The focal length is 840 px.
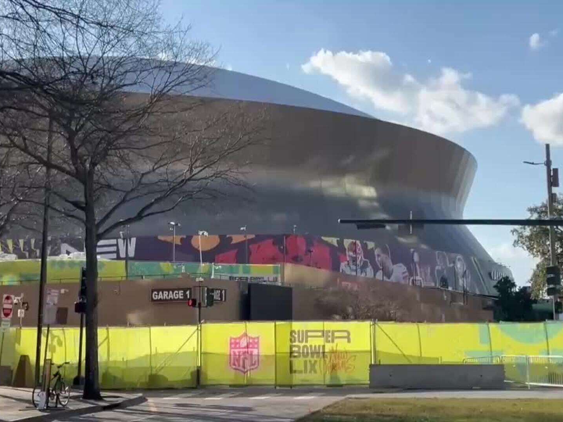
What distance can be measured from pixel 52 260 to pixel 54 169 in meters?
30.9

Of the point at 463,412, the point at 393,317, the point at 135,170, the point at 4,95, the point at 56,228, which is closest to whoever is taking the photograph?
the point at 4,95

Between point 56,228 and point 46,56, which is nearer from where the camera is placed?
point 46,56

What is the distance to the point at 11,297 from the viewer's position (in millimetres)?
30061

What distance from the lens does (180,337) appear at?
33755mm

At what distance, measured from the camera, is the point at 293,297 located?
60.3 metres

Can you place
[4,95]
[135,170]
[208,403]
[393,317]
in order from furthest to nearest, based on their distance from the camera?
[393,317] → [135,170] → [208,403] → [4,95]

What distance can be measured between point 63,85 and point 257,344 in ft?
59.1

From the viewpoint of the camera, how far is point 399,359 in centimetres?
3281

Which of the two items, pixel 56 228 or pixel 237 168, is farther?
pixel 56 228

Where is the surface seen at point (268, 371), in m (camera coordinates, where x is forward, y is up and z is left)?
(32.79, -6.23, 0.51)

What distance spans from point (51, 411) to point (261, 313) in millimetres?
30996

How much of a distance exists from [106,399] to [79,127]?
10.7 metres

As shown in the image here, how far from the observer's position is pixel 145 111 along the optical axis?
25.1m

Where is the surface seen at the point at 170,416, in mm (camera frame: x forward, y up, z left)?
(21610, -5265, 2844)

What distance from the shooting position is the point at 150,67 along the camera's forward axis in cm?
2665

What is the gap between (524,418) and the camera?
61.0 ft

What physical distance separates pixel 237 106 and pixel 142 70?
13.6 m

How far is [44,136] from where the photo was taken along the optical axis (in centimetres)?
2847

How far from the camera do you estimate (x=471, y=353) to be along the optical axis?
32824 mm

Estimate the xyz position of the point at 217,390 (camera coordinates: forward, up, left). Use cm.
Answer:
(3165, -675, 241)

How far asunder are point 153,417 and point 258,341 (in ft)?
38.8

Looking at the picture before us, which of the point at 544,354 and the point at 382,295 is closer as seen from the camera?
the point at 544,354
